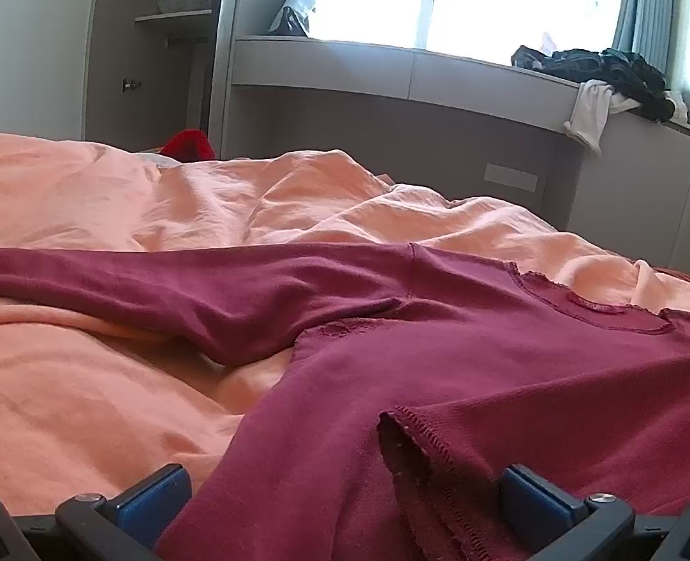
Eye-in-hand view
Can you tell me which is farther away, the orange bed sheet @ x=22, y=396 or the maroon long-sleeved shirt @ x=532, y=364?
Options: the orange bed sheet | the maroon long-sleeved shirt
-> the maroon long-sleeved shirt
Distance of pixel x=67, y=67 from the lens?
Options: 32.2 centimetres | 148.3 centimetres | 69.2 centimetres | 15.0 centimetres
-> 148.3 centimetres
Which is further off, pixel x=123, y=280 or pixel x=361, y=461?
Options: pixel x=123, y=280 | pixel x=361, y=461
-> pixel x=123, y=280
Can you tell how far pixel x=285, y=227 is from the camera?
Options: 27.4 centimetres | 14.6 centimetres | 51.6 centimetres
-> 51.6 centimetres
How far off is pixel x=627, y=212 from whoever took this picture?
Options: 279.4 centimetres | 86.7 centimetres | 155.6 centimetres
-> 155.6 centimetres
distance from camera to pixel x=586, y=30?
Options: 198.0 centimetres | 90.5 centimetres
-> 198.0 centimetres
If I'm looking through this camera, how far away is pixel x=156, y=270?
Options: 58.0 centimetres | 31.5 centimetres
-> 31.5 centimetres
